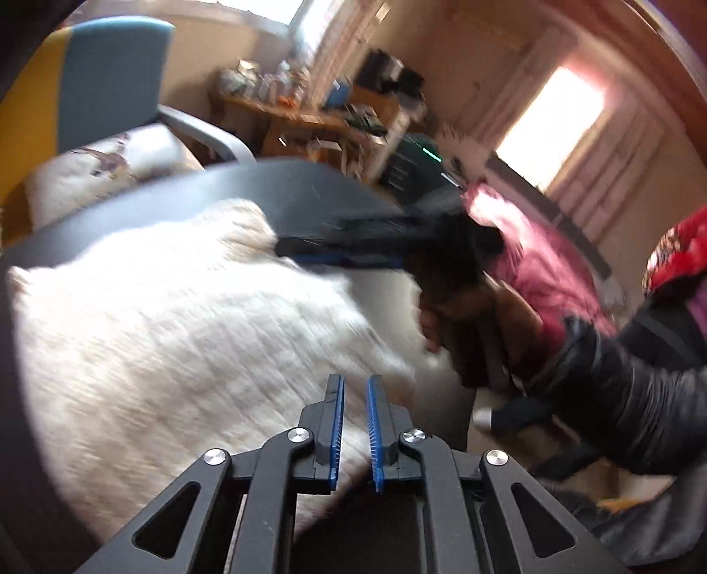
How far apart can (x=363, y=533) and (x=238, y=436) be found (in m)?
0.14

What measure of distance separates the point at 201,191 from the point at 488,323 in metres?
0.42

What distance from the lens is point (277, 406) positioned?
0.441 feet

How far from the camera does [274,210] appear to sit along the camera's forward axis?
39.6cm

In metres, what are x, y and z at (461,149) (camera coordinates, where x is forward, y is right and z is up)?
(2.112, 1.027, 1.490)

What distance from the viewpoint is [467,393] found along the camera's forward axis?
311mm

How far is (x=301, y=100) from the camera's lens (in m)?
1.03

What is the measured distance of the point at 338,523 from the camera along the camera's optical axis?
0.529 feet

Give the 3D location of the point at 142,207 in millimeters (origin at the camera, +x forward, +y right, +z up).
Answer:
(277, -293, 138)

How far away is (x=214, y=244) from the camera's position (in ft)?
0.62

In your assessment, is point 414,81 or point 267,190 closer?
point 267,190

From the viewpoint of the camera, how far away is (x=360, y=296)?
34.5 cm

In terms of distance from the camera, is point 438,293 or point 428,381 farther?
point 428,381

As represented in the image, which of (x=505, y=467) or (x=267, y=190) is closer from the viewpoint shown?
(x=505, y=467)

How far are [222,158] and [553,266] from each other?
4.062ft

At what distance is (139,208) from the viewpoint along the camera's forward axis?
0.893ft

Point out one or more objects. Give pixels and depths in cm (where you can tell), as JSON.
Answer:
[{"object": "cluttered wooden table", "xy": [301, 119], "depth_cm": 85.2}, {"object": "white knitted garment", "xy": [177, 336], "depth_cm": 12.2}, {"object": "printed cushion", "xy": [111, 164]}]

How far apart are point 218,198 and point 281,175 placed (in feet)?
0.58
